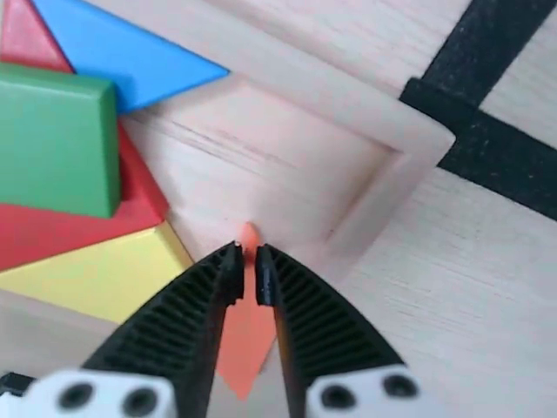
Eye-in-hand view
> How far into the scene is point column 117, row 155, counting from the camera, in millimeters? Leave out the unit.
102
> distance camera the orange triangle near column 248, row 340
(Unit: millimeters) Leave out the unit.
153
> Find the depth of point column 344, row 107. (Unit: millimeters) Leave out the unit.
102
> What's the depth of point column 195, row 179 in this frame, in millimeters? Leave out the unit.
118
